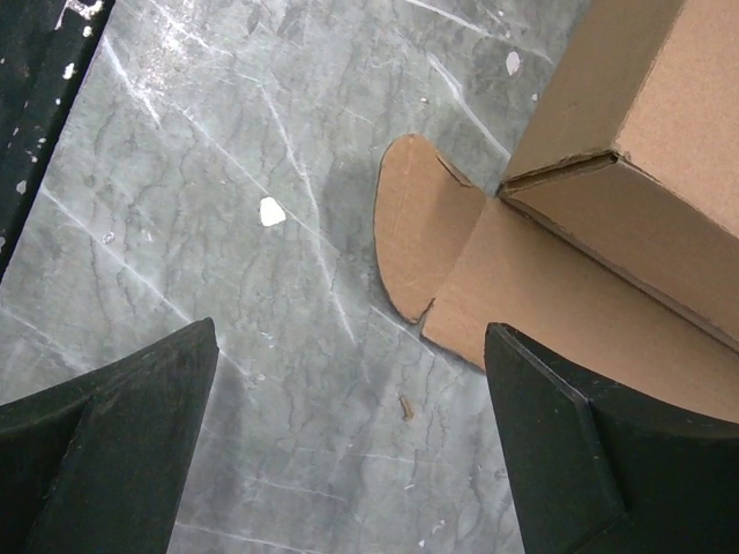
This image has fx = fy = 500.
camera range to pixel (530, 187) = 17 cm.
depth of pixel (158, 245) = 17 cm.
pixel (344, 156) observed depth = 18 cm.
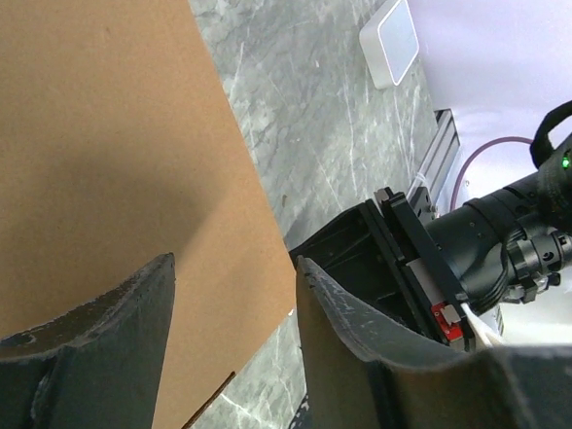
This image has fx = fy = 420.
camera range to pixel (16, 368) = 5 cm.
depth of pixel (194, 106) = 18 cm.
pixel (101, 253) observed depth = 14 cm.
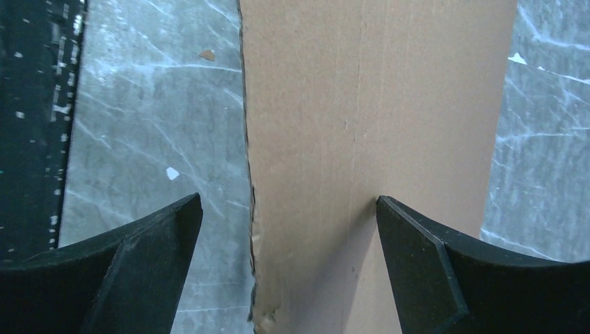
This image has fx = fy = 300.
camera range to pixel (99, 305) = 7 cm.
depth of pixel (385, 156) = 16 cm.
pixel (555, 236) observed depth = 38 cm.
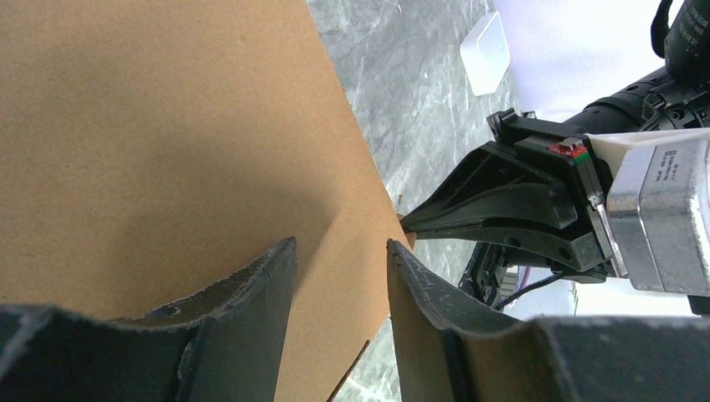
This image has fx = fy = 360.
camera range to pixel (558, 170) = 17 cm.
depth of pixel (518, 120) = 23 cm.
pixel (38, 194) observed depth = 9 cm.
